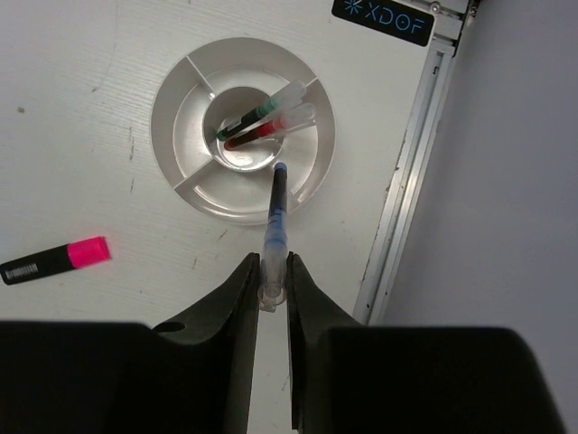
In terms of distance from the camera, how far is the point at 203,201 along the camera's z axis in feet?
1.113

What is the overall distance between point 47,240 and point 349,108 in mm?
348

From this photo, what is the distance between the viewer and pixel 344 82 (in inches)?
14.88

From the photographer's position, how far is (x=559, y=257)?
24.1 centimetres

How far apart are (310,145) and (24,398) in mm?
344

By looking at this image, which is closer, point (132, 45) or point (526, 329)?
point (526, 329)

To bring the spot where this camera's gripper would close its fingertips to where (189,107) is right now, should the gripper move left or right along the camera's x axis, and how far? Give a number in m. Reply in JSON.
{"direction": "left", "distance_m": 0.090}

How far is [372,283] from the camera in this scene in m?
0.419

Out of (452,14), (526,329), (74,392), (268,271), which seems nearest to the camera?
(74,392)

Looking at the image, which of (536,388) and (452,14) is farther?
(452,14)

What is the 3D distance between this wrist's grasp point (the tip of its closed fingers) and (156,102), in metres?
0.193

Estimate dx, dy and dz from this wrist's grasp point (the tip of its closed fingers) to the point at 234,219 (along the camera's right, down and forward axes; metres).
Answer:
(-0.041, -0.019, 0.158)

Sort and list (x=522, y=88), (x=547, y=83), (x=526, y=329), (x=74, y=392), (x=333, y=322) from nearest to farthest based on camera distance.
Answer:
(x=74, y=392) < (x=333, y=322) < (x=526, y=329) < (x=547, y=83) < (x=522, y=88)

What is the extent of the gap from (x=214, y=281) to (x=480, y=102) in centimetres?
34.2

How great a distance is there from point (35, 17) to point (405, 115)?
0.385m

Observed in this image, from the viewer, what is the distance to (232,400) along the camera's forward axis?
0.074 m

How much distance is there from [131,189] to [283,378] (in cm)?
27.2

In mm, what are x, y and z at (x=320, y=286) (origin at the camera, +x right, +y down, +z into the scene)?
(35, 73, 403)

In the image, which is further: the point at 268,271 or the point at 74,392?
the point at 268,271

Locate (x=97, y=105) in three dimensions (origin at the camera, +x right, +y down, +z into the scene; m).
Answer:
(-0.195, -0.118, 0.355)

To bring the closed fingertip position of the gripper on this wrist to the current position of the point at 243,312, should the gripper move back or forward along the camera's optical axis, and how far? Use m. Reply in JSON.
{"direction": "back", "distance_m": 0.059}

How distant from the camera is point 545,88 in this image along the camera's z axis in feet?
0.941

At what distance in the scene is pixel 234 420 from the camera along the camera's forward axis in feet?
0.259

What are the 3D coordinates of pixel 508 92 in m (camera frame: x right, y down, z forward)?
(0.207, -0.122, 0.331)

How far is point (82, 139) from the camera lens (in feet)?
1.173

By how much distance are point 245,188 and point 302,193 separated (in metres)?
0.069

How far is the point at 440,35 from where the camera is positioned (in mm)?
401
